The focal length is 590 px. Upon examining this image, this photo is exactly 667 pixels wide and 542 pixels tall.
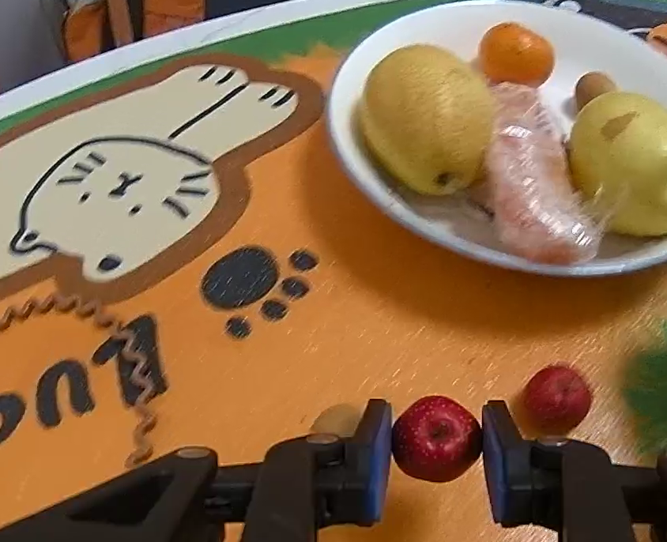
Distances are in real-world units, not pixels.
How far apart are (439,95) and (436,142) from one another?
0.83 inches

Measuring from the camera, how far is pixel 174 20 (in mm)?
556

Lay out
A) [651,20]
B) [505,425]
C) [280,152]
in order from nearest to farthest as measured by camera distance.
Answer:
[505,425] < [280,152] < [651,20]

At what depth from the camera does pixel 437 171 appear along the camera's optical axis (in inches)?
9.46

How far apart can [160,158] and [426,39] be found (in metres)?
0.166

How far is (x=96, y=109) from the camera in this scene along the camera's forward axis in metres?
0.359

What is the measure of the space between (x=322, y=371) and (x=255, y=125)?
161 millimetres

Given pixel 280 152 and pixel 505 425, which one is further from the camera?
pixel 280 152

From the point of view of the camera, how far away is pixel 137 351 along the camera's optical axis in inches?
9.79

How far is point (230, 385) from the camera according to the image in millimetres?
238

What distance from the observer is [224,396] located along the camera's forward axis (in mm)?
235

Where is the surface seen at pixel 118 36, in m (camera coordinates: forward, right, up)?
(0.563, -0.238, 0.244)

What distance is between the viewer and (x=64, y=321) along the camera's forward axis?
10.39 inches

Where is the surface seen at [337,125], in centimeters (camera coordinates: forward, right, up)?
(26.4, 0.1, 6.6)

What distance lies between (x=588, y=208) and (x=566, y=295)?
1.85 inches

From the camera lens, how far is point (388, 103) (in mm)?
248

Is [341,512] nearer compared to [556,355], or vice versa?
[341,512]

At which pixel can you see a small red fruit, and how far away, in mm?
(435, 438), 146 mm
